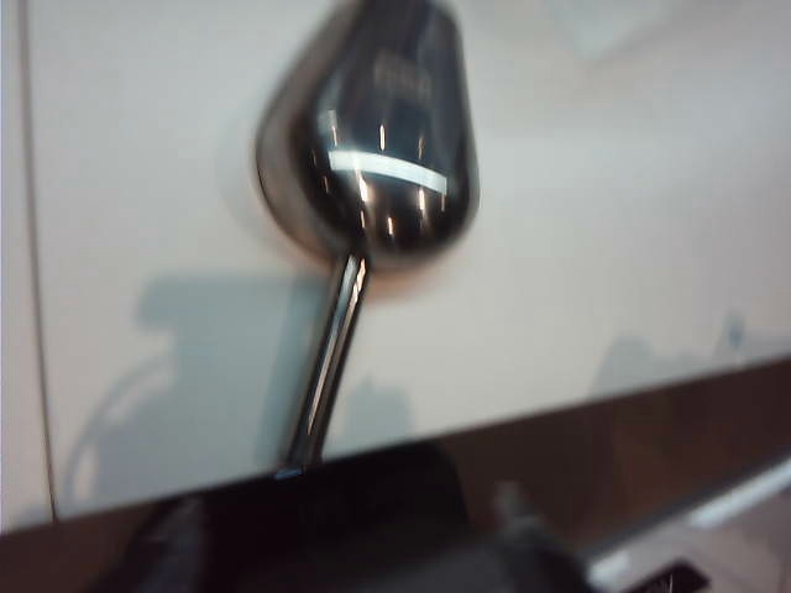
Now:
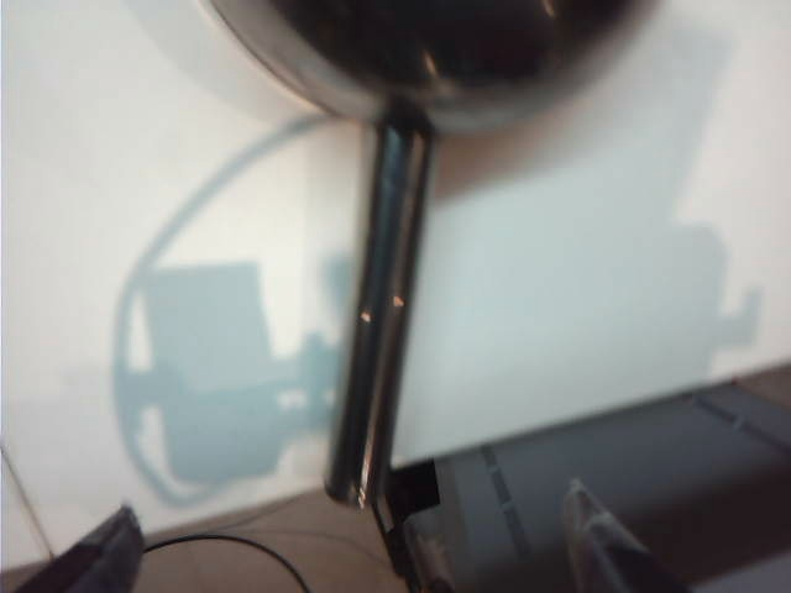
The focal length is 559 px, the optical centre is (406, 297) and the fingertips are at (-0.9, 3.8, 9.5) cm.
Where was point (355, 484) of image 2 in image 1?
[302, 449]
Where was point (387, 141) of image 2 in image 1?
[347, 266]
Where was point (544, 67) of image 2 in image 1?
[424, 241]
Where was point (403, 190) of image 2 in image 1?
[353, 291]
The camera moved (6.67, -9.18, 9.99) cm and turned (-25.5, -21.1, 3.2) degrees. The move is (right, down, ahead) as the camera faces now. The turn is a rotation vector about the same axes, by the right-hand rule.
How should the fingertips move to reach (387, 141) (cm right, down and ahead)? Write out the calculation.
In image 1: (347, 266)
Lens distortion: small
With the camera's turn undone = (347, 266) rotated by (25.5, 21.1, -3.2) degrees = (557, -20)
Parallax in x = 557 - 387 = 170 px
Pixels from centre = 557 - 406 = 151 px
Depth = (focal length · move right - pixels from centre · move ahead) / parallax = (559 · 6.67 - 151 · 9.99) / 170 = (3728.53 - 1508.49) / 170 = 2220.04 / 170 = 13.1 cm
Right of the camera = (x - centre x) · depth / focal length = (387 - 406) · 13.1 / 559 = -0.4 cm
Down from the camera = (y - centre y) · depth / focal length = (141 - 297) · 13.1 / 559 = -3.7 cm
Offset = (right, down, depth) - fingertips = (-0.4, -3.7, 13.1) - (-0.9, 3.8, 9.5) = (0.5, -7.5, 3.6) cm
Between the fingers? no
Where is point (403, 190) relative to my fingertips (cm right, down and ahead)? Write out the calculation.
In image 1: (353, 291)
Lens distortion: small
With the camera's turn undone = (353, 291) rotated by (25.5, 21.1, -3.2) degrees = (565, 12)
Parallax in y = 12 - 190 = -178 px
Pixels from centre = 12 - 297 = -285 px
Depth = (focal length · move down - pixels from centre · move ahead) / parallax = (559 · (-9.18) - (-285) · 9.99) / (-178) = (-5131.62 - (-2847.15)) / (-178) = -2284.47 / (-178) = 12.8 cm
Right of the camera = (x - centre x) · depth / focal length = (403 - 406) · 12.8 / 559 = -0.1 cm
Down from the camera = (y - centre y) · depth / focal length = (190 - 297) · 12.8 / 559 = -2.5 cm
Offset = (right, down, depth) - fingertips = (-0.1, -2.5, 12.8) - (-0.9, 3.8, 9.5) = (0.8, -6.3, 3.3) cm
Between the fingers? no
